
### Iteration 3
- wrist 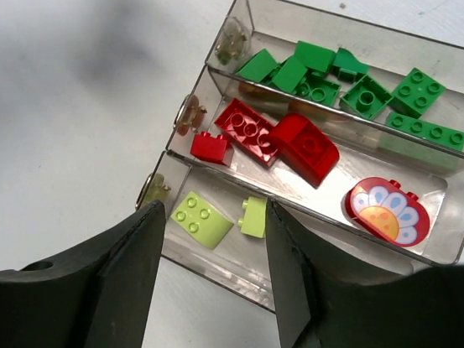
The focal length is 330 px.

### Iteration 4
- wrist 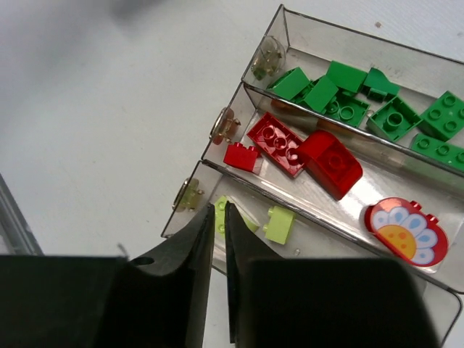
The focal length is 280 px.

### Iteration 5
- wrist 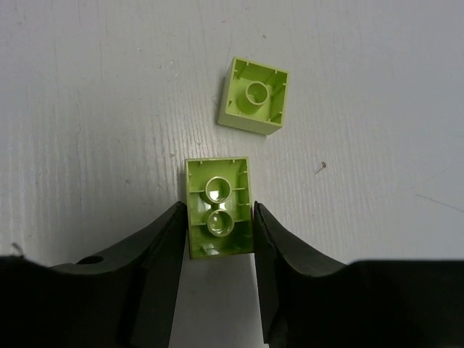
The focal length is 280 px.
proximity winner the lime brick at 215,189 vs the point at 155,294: The point at 155,294
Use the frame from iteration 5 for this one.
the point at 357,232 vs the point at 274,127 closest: The point at 274,127
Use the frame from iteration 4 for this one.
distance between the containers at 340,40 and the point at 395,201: 15.2 cm
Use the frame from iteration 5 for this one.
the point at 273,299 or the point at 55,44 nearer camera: The point at 273,299
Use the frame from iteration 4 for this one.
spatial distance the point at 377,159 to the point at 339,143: 4.4 cm
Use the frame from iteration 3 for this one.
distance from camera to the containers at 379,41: 27.3 cm
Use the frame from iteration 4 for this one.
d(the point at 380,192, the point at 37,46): 51.2 cm
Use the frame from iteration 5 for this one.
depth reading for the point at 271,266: 8.1 cm
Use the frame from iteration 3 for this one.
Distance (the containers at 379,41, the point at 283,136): 11.3 cm
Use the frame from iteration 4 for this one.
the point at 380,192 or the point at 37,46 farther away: The point at 37,46
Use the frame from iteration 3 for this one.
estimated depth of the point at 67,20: 39.4 cm
